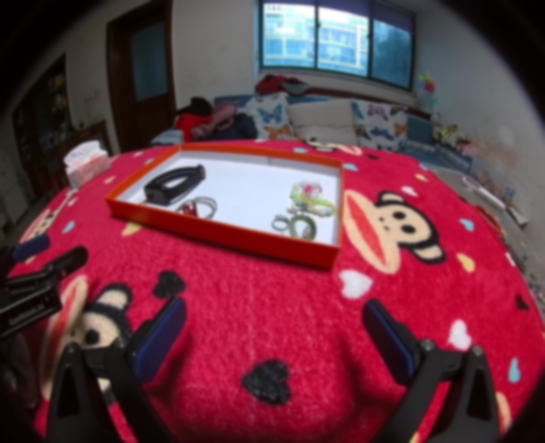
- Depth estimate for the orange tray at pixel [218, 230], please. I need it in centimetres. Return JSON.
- {"value_cm": 18.5}
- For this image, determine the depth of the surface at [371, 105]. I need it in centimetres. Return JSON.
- {"value_cm": 145.4}
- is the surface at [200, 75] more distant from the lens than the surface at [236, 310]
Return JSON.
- {"value": true}
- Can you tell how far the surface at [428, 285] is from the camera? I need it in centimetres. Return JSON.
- {"value_cm": 16.0}
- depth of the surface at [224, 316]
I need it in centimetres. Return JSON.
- {"value_cm": 14.7}
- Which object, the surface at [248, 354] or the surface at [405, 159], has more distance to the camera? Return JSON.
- {"value": "surface at [405, 159]"}
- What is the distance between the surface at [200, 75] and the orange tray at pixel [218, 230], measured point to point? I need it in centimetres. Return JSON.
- {"value_cm": 209.5}
